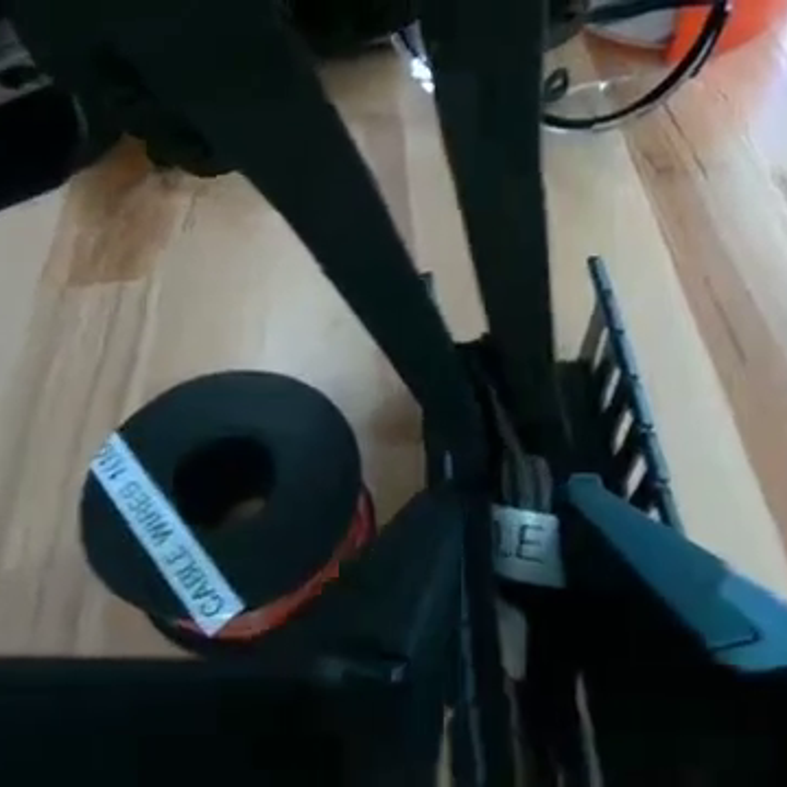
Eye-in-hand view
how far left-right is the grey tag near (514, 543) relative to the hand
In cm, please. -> left: 0.3 cm
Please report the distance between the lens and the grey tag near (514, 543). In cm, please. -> 10.2 cm
